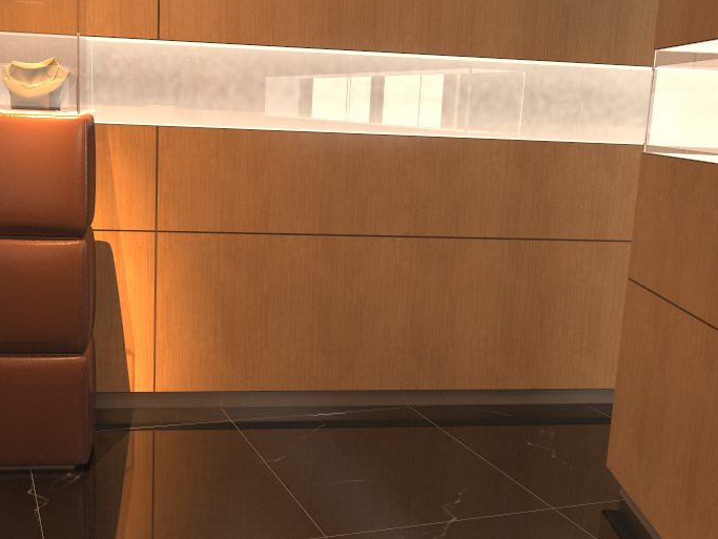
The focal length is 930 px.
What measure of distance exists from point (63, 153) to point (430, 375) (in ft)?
7.60

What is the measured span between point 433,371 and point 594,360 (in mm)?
918

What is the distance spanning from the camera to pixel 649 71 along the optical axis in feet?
16.3

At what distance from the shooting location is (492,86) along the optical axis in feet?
15.8

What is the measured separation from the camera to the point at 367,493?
3881mm

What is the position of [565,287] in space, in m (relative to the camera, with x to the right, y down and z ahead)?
(1.11, 0.10, 5.10)

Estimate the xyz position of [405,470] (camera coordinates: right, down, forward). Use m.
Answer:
(0.21, 0.90, 4.16)

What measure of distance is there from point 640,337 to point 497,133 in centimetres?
154

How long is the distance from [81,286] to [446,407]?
2202 millimetres

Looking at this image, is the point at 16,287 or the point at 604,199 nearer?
the point at 16,287

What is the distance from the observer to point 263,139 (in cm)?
461

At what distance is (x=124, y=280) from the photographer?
4.58m

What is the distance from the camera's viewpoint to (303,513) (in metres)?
3.65

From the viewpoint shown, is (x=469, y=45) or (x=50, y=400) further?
(x=469, y=45)

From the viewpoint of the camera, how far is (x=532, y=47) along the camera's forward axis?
4816mm

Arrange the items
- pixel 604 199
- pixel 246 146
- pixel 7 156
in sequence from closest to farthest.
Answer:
1. pixel 7 156
2. pixel 246 146
3. pixel 604 199

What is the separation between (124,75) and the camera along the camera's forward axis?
4.42 m

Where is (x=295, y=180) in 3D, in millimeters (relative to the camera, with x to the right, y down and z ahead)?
(-318, -448, 4679)

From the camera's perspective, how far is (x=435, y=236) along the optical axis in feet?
16.0

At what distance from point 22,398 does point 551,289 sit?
9.14ft

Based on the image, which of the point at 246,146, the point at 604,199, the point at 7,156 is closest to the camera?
the point at 7,156

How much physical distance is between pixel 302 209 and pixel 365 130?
51 cm
